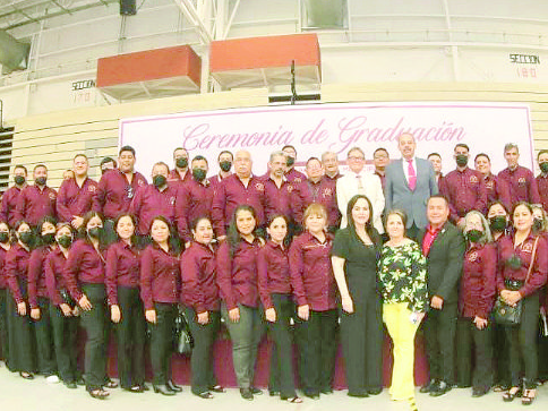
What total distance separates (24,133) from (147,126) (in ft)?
16.9

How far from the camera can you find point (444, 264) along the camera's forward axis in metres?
3.23

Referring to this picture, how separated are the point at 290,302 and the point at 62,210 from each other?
9.68ft

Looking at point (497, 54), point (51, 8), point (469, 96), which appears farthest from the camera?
point (51, 8)

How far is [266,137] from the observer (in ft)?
18.9

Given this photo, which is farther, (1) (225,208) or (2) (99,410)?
(1) (225,208)

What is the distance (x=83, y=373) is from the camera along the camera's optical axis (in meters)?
4.10

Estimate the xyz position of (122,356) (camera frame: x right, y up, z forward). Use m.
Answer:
(-1.15, -1.17, 3.72)

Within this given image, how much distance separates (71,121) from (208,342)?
7.19 metres

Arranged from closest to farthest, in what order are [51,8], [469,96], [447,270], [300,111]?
[447,270] < [300,111] < [469,96] < [51,8]

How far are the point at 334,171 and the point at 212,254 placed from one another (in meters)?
1.44

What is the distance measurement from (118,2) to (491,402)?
1196 centimetres

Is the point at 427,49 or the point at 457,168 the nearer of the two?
the point at 457,168

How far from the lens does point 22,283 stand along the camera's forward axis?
4354 millimetres

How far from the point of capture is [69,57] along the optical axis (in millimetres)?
12033

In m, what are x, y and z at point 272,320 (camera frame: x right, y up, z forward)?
(0.01, -0.84, 3.36)

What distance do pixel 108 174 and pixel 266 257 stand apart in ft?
8.04

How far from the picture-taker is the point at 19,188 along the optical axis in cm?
539

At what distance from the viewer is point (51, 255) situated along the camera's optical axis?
3940mm

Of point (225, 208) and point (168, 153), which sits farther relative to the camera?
point (168, 153)

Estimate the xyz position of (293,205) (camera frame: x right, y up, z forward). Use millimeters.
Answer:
(213, 0, 4441)

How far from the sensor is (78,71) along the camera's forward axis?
11.7 meters

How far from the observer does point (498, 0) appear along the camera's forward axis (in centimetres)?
1001
